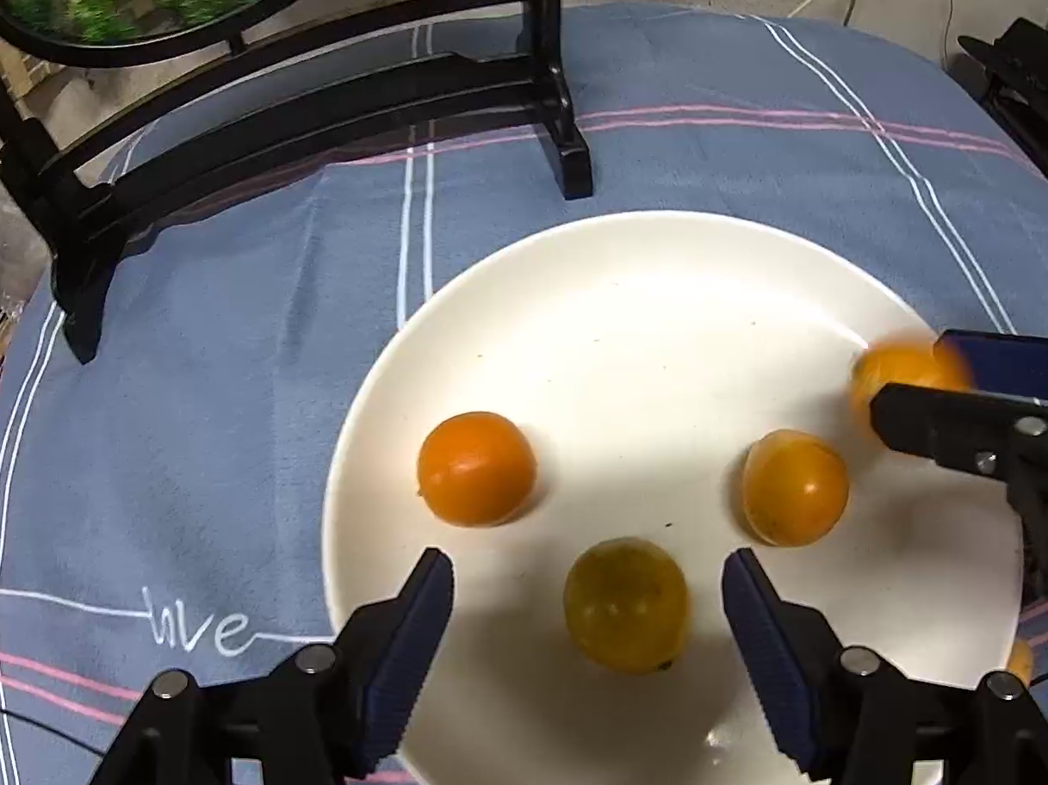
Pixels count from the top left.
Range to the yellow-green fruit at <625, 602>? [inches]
5.5

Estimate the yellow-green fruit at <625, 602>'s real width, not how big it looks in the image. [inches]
1.4

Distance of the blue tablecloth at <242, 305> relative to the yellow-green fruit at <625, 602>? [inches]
9.4

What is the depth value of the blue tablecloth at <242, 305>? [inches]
9.1

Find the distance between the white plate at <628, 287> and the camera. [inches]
8.6

